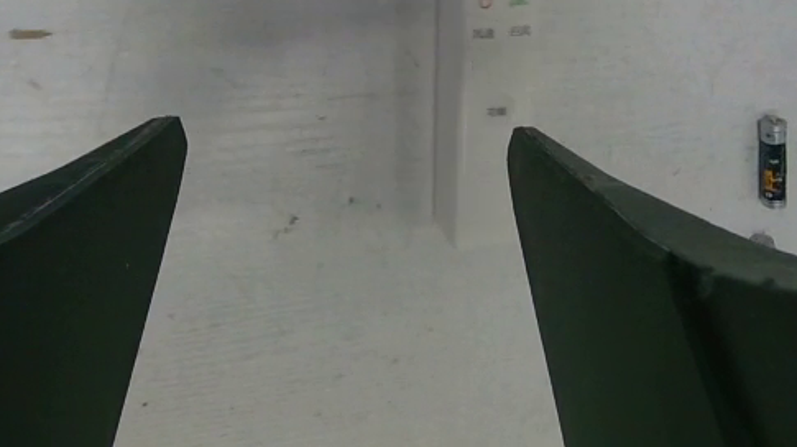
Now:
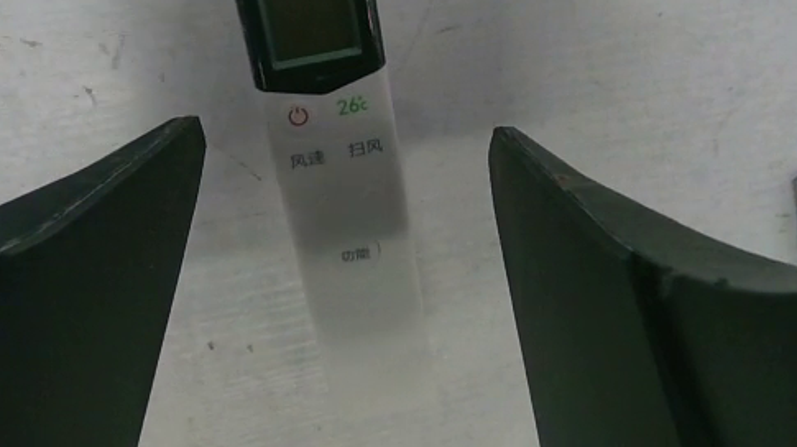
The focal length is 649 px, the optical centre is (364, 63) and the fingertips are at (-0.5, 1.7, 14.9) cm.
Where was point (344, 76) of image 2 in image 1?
out of view
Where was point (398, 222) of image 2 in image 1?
[529, 92]
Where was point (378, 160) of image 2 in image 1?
[526, 42]
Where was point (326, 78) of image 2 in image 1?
out of view
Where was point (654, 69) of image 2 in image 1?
[680, 24]
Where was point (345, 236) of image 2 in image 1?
[494, 96]
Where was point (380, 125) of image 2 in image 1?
[532, 17]
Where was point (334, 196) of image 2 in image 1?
[493, 64]
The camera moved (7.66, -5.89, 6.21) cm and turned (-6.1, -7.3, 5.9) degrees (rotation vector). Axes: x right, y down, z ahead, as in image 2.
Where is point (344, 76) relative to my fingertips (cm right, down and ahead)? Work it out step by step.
In image 1: out of view, so can't triangulate
Depth by eye ≈ 13.8 cm
Right of the camera = (x − centre x) × depth ÷ focal length = (344 − 364) × 13.8 ÷ 649 = -0.4 cm
Down from the camera = (y − centre y) × depth ÷ focal length = (76 − 63) × 13.8 ÷ 649 = 0.3 cm
Offset = (right, down, depth) − fingertips = (-0.4, 0.3, 13.8) − (-0.5, 1.7, 14.9) = (0.1, -1.4, -1.1) cm
Would closing now pinch that exact spot? maybe
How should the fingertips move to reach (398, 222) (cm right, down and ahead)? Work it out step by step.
In image 1: (529, 92)
Lens distortion: small
Corrected for the turn = (529, 92) rotated by (6.1, 7.3, -5.9) degrees = (620, 0)
Disparity in x = 620 − 398 = 222 px
Pixels from centre = 620 − 364 = 256 px
Depth = (focal length × move right − pixels from centre × move ahead) ÷ disparity = (649 × 7.66 − 256 × 6.21) ÷ 222 = (4971.34 − 1589.76) ÷ 222 = 3381.58 ÷ 222 = 15.2 cm
Right of the camera = (x − centre x) × depth ÷ focal length = (398 − 364) × 15.2 ÷ 649 = 0.8 cm
Down from the camera = (y − centre y) × depth ÷ focal length = (222 − 63) × 15.2 ÷ 649 = 3.7 cm
Offset = (right, down, depth) − fingertips = (0.8, 3.7, 15.2) − (-0.5, 1.7, 14.9) = (1.3, 2.0, 0.3) cm
Would closing now pinch that exact spot? maybe
